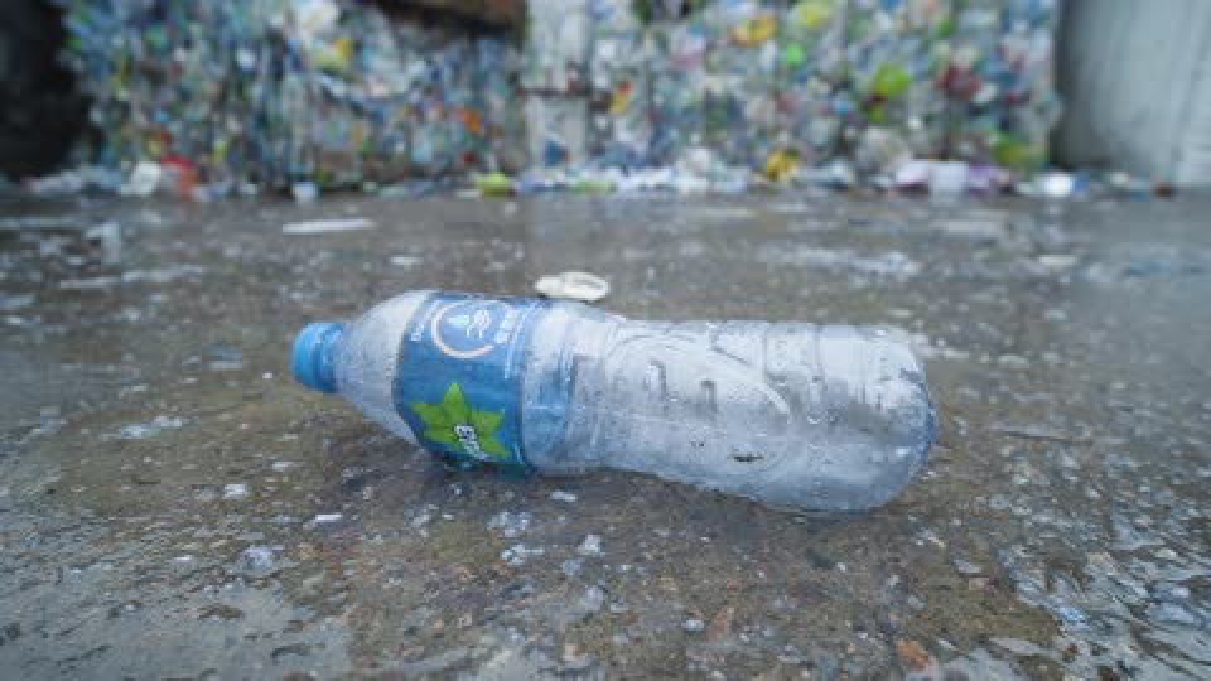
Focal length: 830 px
Question: From this vantage point, how far off is the bottle label? I need it in cm. Just the number.
Answer: 27.9

Question: the empty plastic water bottle at column 634, row 397 how wide
I need it in cm. Just the number.
Answer: 5.3

Question: Tell me if the bottle label would slide into a 10 cm opening without touching the sides. True or false?
Answer: true

Question: How long is the empty plastic water bottle at column 634, row 397 please? I need it in cm. Just the number.
Answer: 23.1

Question: Can you tell how far the empty plastic water bottle at column 634, row 397 is from the camera? I need it in cm. Just the number.
Answer: 31.7

